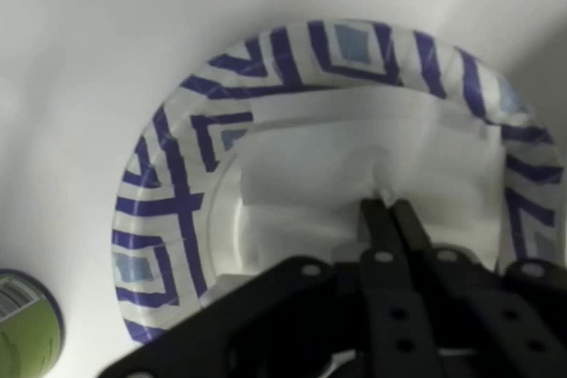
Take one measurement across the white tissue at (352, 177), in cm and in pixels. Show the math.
Physical size ≈ 8.7 cm
Opposite edges: (241, 179), (502, 175)
Size in pixels = sqrt((502 - 241)^2 + (179 - 175)^2) = 261 px
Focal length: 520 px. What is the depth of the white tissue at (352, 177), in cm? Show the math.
Distance = focal length * physical size / size in pixels = 520 * 8.7 / 261 = 17.3 cm
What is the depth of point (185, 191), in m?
0.181
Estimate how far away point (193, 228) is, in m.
0.185
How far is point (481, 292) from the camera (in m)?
0.105
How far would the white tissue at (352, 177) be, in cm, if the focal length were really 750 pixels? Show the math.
Distance = focal length * physical size / size in pixels = 750 * 8.7 / 261 = 25.0 cm
